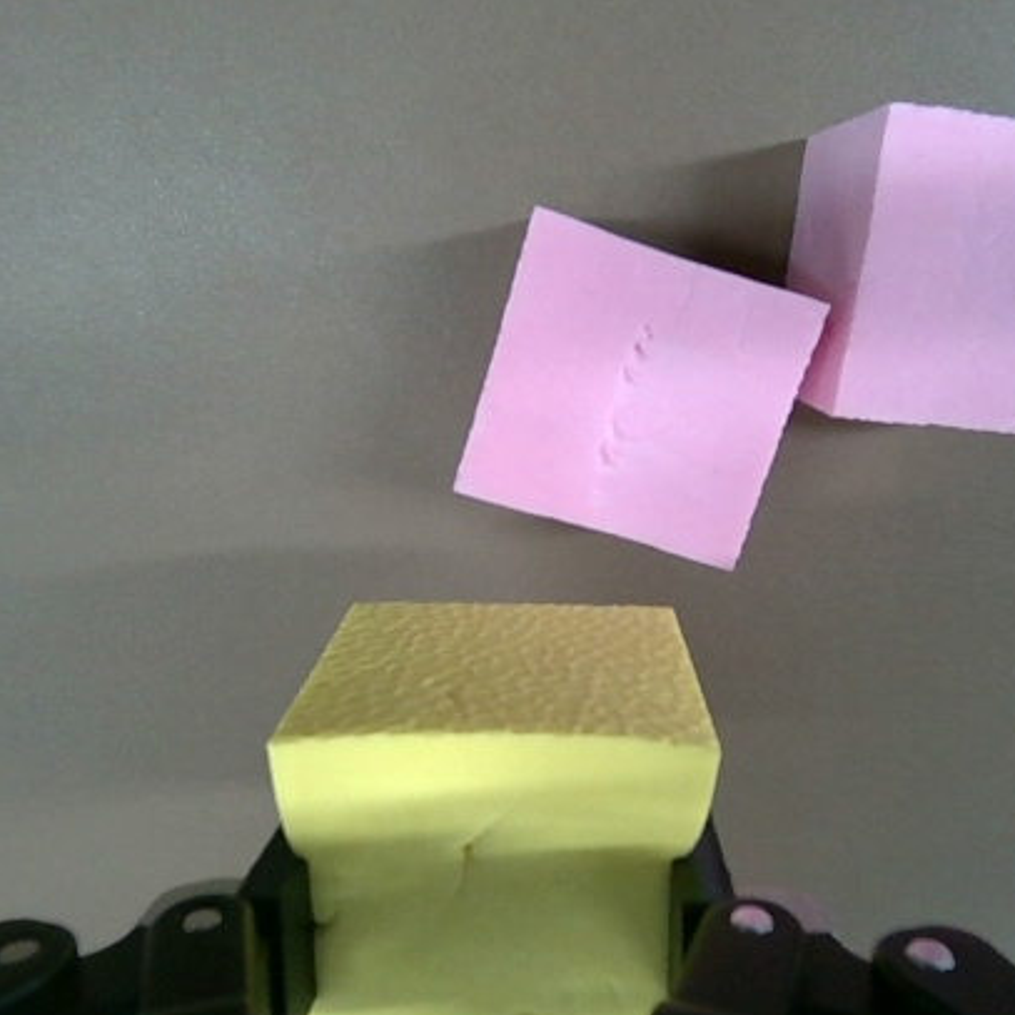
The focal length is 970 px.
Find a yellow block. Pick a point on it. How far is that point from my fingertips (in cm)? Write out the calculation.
Where the fingertips would meet: at (500, 870), depth ≈ 16.4 cm
Yellow block: at (495, 769), depth ≈ 13.0 cm
Ahead = object depth − fingertip depth = 13.0 − 16.4 = -3.4 cm
Right of the fingertips ≈ 0.1 cm
Down from the fingertips ≈ -2.7 cm
Distance = √(ahead² + right² + down²) = √((-3.4)² + 0.1² + (-2.7)²) = 4.3 cm
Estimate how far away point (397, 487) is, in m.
0.265
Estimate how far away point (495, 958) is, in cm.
13.6
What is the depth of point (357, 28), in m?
0.235
